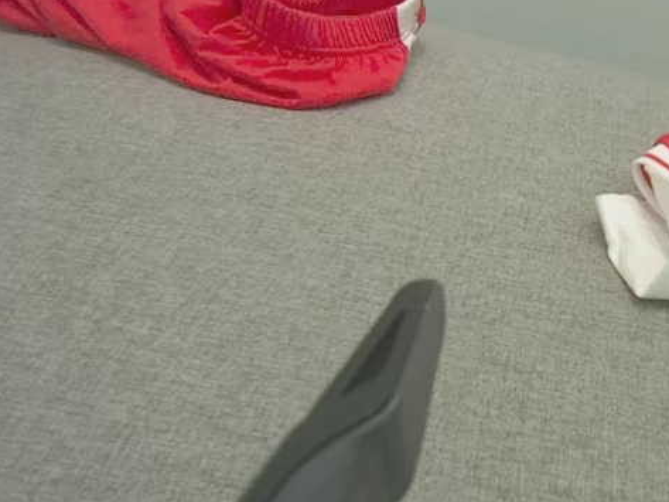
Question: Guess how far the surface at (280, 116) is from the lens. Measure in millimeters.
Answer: around 303 mm

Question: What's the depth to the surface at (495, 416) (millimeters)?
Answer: around 185 mm

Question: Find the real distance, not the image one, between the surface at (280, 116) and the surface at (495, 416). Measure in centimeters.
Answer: around 16.7 cm

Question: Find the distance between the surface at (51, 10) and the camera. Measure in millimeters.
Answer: around 350 mm

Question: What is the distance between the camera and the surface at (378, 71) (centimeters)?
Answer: around 32.0 cm

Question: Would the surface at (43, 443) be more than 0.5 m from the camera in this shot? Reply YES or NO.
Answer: NO

